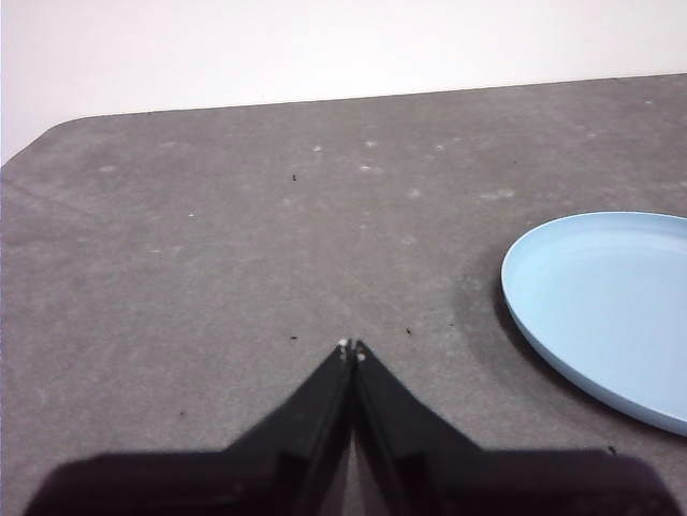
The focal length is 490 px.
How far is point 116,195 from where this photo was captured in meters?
0.498

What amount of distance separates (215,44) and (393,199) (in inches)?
16.24

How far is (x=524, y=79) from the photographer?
2.543 ft

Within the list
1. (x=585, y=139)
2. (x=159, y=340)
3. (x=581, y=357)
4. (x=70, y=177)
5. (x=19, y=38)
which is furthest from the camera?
(x=19, y=38)

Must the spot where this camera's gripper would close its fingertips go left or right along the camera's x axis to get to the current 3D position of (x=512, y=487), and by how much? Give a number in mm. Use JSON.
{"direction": "right", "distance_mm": 17}

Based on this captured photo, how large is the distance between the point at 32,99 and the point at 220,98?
0.267m

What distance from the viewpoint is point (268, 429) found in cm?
8.5

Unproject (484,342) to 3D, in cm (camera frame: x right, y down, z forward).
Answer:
(8.3, 5.2, 30.3)

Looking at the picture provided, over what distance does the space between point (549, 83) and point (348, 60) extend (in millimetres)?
321

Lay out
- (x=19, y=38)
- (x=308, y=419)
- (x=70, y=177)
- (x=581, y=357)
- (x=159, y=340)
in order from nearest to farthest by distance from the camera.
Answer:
(x=308, y=419), (x=581, y=357), (x=159, y=340), (x=70, y=177), (x=19, y=38)

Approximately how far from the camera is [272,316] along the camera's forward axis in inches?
12.99

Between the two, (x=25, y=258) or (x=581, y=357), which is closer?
(x=581, y=357)

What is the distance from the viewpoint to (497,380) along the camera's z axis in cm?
27.8

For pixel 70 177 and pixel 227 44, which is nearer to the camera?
pixel 70 177

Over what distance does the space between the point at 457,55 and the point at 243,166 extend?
1.310 ft

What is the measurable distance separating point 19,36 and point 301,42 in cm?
38.3

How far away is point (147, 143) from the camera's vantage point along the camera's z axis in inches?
24.48

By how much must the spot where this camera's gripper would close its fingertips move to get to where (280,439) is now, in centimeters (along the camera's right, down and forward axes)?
(-1.2, 0.3, -5.1)

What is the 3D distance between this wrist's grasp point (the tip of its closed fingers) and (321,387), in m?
0.032

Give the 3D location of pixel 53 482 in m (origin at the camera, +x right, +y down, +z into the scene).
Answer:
(-0.033, 0.025, 0.054)

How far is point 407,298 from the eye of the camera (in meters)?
0.342

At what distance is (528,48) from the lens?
750 millimetres

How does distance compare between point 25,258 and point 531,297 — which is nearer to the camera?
point 531,297

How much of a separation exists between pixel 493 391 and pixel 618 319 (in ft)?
0.344

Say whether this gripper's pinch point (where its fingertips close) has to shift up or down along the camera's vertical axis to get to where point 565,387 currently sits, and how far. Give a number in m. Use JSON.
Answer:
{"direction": "down", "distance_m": 0.044}

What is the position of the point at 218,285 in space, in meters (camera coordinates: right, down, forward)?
(-0.099, 0.020, 0.362)

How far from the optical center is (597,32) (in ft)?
2.454
